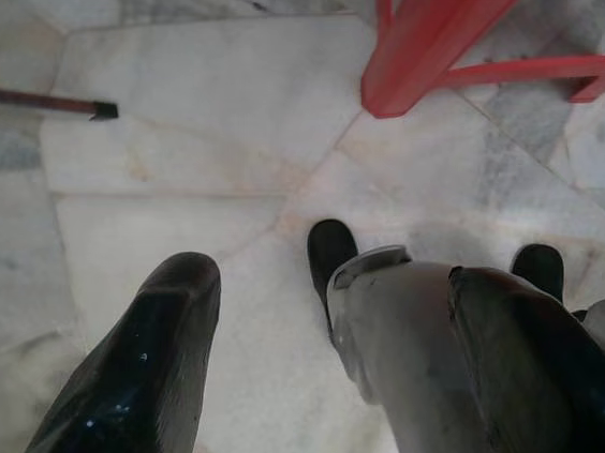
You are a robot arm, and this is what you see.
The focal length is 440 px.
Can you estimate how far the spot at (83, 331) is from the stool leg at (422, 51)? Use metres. 0.588 m
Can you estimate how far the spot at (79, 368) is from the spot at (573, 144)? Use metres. 0.724 m
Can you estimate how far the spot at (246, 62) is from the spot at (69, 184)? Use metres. 0.314 m
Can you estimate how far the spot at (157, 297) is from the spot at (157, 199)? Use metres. 0.595 m
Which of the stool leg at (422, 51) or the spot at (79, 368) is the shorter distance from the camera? the spot at (79, 368)
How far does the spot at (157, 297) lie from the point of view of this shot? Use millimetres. 72 mm
